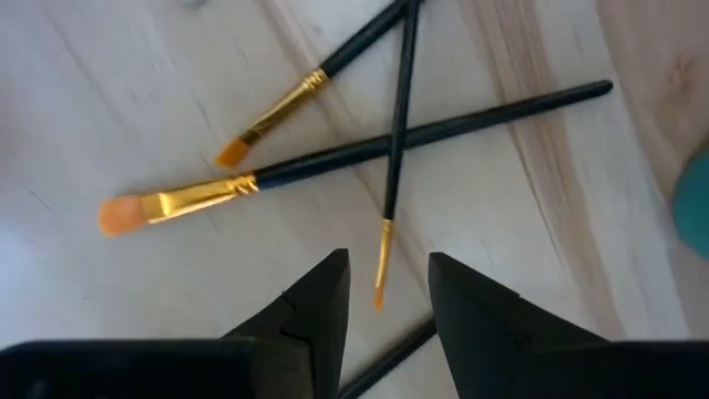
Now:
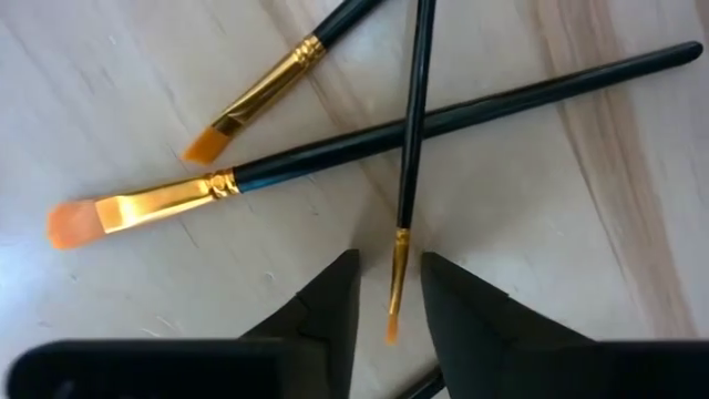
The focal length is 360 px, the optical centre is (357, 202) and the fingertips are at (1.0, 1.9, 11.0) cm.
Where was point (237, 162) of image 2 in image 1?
[256, 166]
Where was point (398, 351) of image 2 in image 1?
[383, 317]
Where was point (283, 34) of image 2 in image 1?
[296, 67]
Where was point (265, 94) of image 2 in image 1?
[280, 113]
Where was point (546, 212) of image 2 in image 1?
[498, 208]
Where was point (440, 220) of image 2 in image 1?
[417, 213]
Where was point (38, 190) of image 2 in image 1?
[92, 186]
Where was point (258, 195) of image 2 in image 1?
[272, 193]
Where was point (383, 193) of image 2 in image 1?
[372, 192]
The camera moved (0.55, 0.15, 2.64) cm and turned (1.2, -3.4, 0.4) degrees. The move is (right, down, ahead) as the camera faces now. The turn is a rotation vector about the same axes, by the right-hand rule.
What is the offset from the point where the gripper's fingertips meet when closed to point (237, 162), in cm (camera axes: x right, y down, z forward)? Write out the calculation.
Match in image 1: (256, 166)
Lens distortion: small
With the camera's turn undone = (256, 166) rotated by (-1.2, 3.4, -0.4) degrees = (279, 175)
Parallax in x = 279 - 237 = 42 px
Pixels from centre = 279 - 357 = -78 px
Depth = (focal length * move right - pixels from centre * move ahead) / parallax = (360 * 0.55 - (-78) * 2.64) / 42 = (198 - (-205.92)) / 42 = 403.92 / 42 = 9.6 cm
Right of the camera = (x - centre x) * depth / focal length = (237 - 357) * 9.6 / 360 = -3.2 cm
Down from the camera = (y - centre y) * depth / focal length = (162 - 202) * 9.6 / 360 = -1.1 cm
From the fingertips = (right, down, depth) - fingertips = (-3.2, -1.1, 9.6) - (1.0, 1.9, 11.0) = (-4.2, -3.0, -1.4) cm
Between the fingers? no
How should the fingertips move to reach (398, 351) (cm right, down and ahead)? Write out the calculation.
Match in image 1: (383, 317)
Lens distortion: small
With the camera's turn undone = (383, 317) rotated by (-1.2, 3.4, -0.4) degrees = (406, 326)
Parallax in y = 326 - 351 = -25 px
Pixels from centre = 326 - 202 = 124 px
Depth = (focal length * move down - pixels from centre * move ahead) / parallax = (360 * 0.15 - 124 * 2.64) / (-25) = (54 - 327.36) / (-25) = -273.36 / (-25) = 10.9 cm
Right of the camera = (x - centre x) * depth / focal length = (398 - 357) * 10.9 / 360 = 1.2 cm
Down from the camera = (y - centre y) * depth / focal length = (351 - 202) * 10.9 / 360 = 4.5 cm
From the fingertips = (right, down, depth) - fingertips = (1.2, 4.5, 10.9) - (1.0, 1.9, 11.0) = (0.2, 2.6, -0.1) cm
Between the fingers? no
